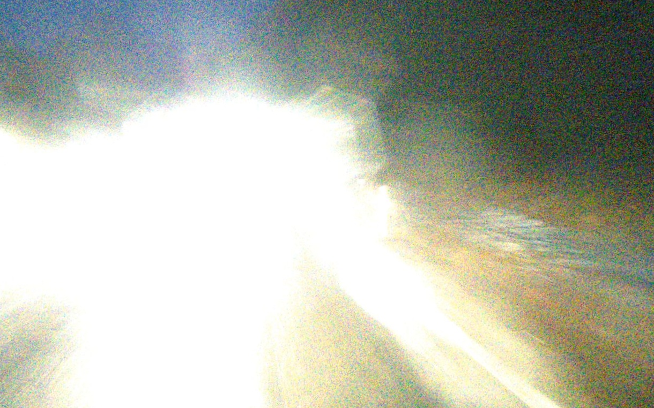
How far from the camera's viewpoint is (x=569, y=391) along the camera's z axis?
561 centimetres

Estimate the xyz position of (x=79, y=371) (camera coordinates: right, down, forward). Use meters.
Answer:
(-1.81, 1.18, 6.30)

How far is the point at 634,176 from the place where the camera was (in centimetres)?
1755

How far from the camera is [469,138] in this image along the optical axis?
2695 centimetres

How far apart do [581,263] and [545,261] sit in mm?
525

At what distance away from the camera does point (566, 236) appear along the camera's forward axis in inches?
597

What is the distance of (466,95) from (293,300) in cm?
2412

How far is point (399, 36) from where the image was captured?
33.2 metres

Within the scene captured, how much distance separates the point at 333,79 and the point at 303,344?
46.9m

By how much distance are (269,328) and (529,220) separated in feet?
35.9

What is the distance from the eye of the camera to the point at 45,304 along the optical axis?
30.2ft

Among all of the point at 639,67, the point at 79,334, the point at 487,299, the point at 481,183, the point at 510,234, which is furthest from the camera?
the point at 481,183

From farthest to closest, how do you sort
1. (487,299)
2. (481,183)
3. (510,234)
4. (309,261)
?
(481,183)
(510,234)
(309,261)
(487,299)

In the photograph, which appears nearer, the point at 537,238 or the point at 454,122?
the point at 537,238

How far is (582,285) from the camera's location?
995 centimetres

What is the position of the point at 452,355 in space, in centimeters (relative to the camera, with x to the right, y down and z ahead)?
(101, 116, 716)

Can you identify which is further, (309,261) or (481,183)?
(481,183)

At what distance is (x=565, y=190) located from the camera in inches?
766

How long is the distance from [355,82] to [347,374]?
5090 cm

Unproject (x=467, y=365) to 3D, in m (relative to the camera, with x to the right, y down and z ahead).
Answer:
(1.11, 1.22, 7.03)

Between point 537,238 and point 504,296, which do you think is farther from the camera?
point 537,238

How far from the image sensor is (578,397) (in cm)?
551

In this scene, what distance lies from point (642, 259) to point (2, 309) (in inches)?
319
